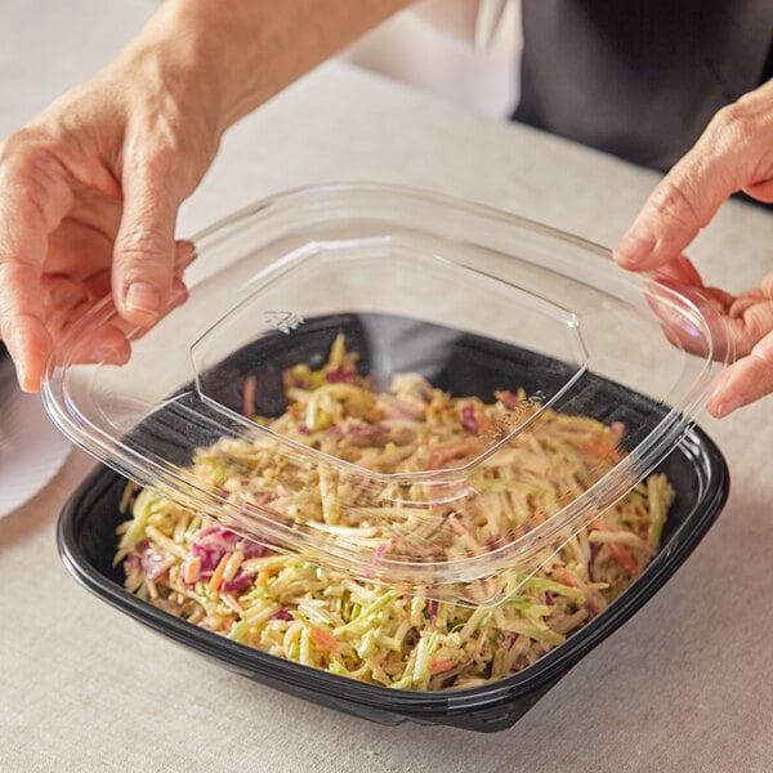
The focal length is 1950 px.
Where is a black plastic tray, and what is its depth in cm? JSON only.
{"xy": [387, 702], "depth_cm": 68.5}
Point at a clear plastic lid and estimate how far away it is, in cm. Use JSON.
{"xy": [400, 385], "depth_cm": 81.2}
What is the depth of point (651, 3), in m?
1.014
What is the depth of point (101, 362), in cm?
76.6
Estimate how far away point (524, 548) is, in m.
0.690
